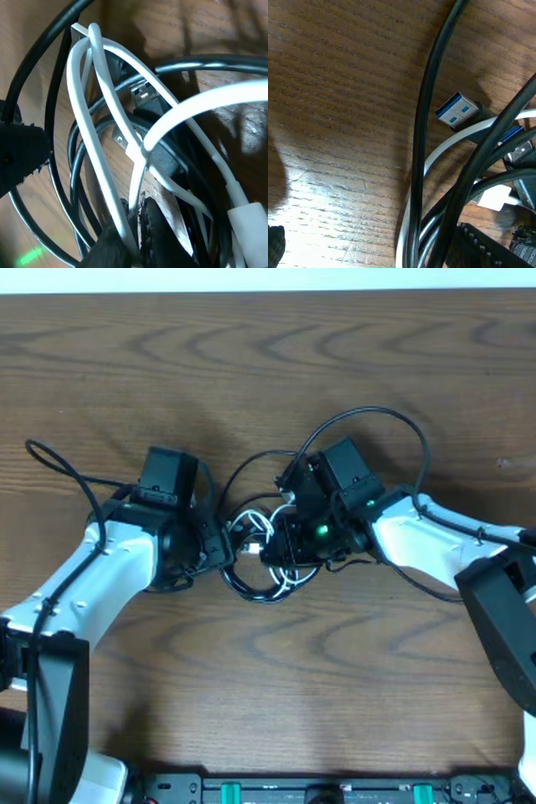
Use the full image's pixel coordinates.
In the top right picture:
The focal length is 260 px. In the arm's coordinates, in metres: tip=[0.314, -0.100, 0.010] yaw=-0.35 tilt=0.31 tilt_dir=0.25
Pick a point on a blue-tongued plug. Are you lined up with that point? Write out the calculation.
Blue-tongued plug: at (458, 111)
Where the gripper would land: (349, 209)
Offset right in the picture: about 0.045 m
Offset up in the picture: about 0.043 m
Picture right, in the arm's axes = (cos(yaw), sin(yaw)) = (cos(-0.35), sin(-0.35)) = (0.939, -0.343)
Picture up, in the arm's axes = (-sin(yaw), cos(yaw)) = (0.343, 0.939)
Move = offset right * picture right + offset up * picture up = 0.045 * (0.939, -0.343) + 0.043 * (0.343, 0.939) = (0.057, 0.025) m
New position = tip + move = (0.314, -0.100) + (0.057, 0.025) = (0.371, -0.075) m
Distance to move = sqrt(0.057^2 + 0.025^2) = 0.062 m
Lined up (within 0.02 m)? 0.062 >= 0.02, so no
